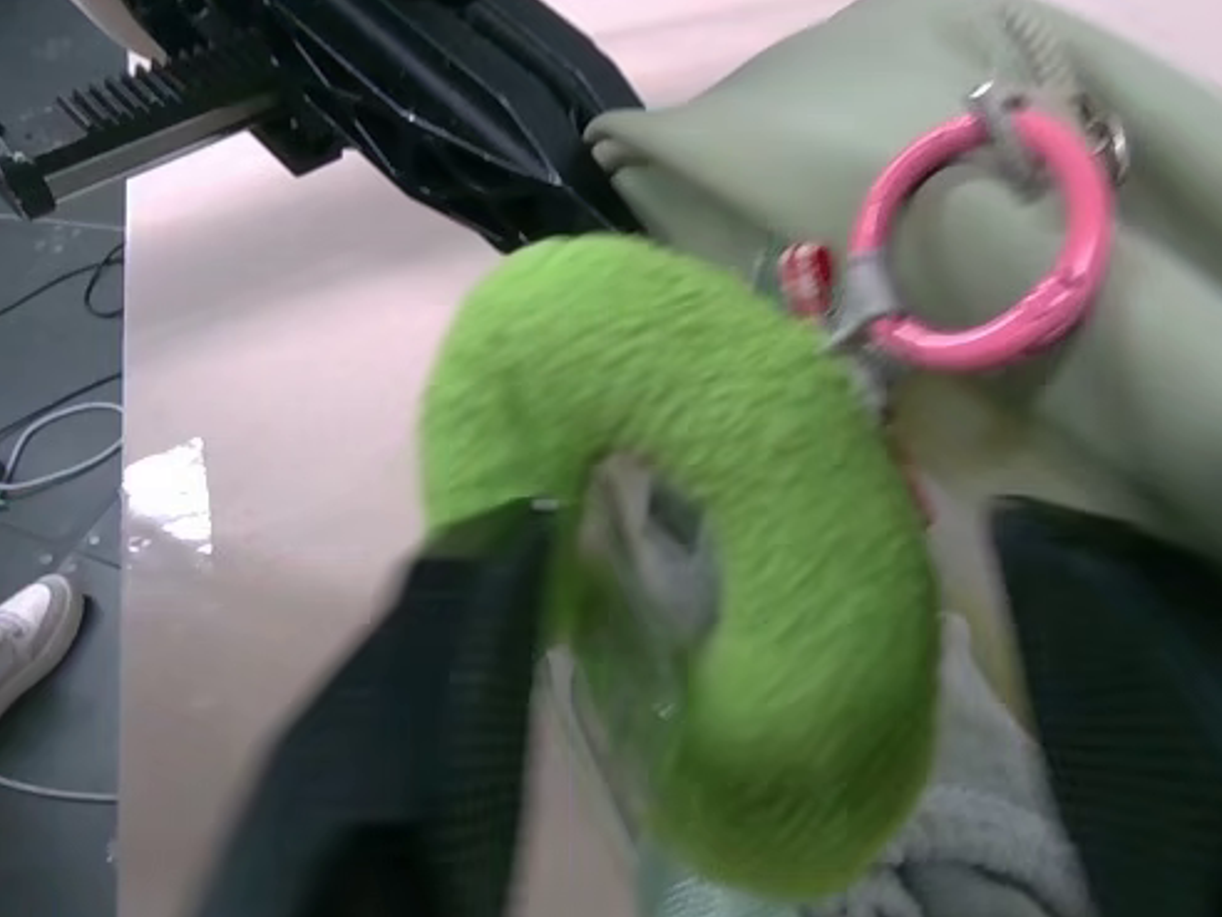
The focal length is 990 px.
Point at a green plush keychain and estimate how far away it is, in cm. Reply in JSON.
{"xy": [597, 349], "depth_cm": 9.1}
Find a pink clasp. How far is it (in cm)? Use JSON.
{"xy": [1049, 311], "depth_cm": 8.3}
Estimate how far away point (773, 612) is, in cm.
8.6
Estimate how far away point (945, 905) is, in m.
0.167
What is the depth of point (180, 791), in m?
0.228
